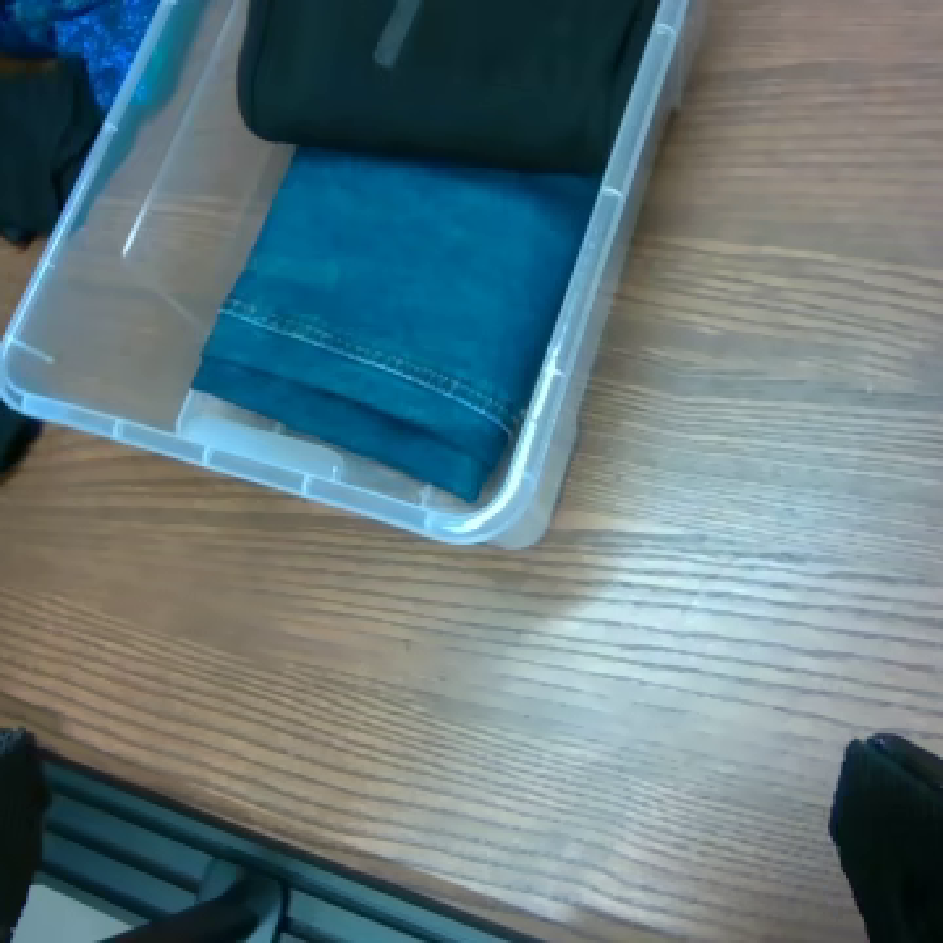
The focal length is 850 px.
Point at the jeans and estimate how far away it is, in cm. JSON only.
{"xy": [378, 341], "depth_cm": 44.1}
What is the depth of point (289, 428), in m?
0.459
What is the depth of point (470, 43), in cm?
41.6
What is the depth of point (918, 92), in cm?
45.6
